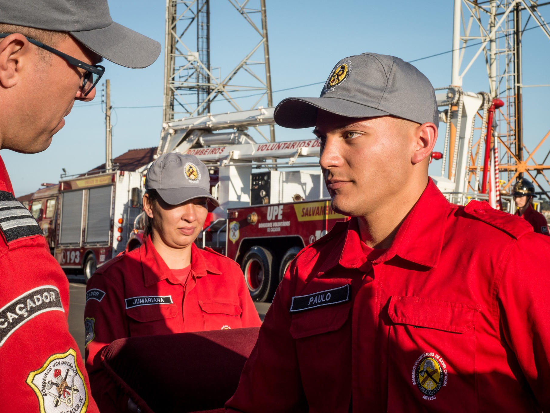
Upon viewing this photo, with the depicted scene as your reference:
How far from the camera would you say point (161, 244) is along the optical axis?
3.37 m

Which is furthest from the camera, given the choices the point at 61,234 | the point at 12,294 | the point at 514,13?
the point at 514,13

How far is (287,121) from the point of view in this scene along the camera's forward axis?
2.09 m

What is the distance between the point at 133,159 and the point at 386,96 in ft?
124

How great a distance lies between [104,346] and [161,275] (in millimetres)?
555

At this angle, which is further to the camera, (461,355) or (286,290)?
(286,290)

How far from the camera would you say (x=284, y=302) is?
196 cm

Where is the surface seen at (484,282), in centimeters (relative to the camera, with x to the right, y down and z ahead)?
(54, 20, 145)

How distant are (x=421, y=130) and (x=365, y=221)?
350 millimetres

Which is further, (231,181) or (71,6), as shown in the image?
(231,181)

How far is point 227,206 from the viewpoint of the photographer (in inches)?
515

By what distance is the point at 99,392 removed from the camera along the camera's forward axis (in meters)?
2.35

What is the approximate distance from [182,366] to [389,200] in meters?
0.97

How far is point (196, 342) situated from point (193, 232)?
1.26 m

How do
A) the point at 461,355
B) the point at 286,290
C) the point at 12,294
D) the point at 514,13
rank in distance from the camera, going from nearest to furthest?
the point at 12,294 → the point at 461,355 → the point at 286,290 → the point at 514,13

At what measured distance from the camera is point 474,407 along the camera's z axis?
1.41 metres

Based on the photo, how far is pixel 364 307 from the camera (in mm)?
1661

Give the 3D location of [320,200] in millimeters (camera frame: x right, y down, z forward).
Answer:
(839, -112, 10428)

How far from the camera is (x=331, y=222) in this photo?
10287 millimetres

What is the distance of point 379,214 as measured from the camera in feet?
6.13

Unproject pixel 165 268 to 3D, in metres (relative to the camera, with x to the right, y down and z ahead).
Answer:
(-0.62, 0.35, 3.18)

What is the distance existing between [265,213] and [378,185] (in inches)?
393

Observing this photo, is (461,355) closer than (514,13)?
Yes
